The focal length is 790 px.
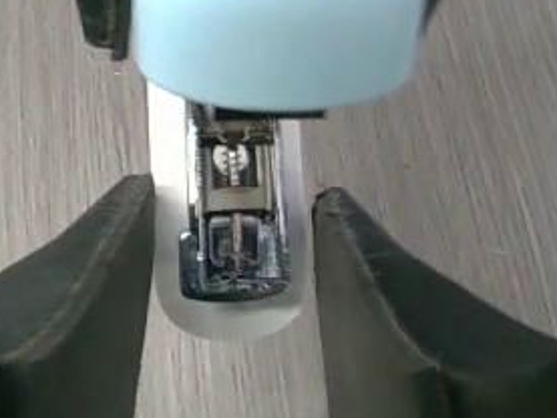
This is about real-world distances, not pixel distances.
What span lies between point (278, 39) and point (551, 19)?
29.6 centimetres

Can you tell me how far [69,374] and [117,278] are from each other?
28mm

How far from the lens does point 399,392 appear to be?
70mm

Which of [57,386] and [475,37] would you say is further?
[475,37]

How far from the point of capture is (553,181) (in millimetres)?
317

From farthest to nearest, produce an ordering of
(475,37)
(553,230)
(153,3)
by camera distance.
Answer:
(475,37) → (553,230) → (153,3)

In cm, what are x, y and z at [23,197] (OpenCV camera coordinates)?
(-10.4, -0.5, 31.9)

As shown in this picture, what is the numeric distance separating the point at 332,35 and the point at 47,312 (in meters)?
0.043

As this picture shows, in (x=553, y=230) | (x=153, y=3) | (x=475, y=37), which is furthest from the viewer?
(x=475, y=37)

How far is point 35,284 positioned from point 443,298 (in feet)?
0.157

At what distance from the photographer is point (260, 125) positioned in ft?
0.404

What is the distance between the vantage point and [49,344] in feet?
0.251

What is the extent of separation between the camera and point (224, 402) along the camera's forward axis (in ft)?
0.982

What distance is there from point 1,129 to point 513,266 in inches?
8.44

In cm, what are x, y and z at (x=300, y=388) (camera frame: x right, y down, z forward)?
(0.8, 6.5, 30.0)

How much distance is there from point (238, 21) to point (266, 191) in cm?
5.6

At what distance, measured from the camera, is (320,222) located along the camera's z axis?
0.433 ft

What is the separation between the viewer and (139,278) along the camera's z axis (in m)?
0.132

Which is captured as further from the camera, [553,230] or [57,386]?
[553,230]

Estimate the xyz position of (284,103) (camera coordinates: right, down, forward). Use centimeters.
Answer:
(0.1, -1.0, 7.4)

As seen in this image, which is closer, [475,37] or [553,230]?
[553,230]

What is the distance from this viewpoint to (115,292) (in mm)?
108

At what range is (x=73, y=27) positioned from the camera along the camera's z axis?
0.337 metres
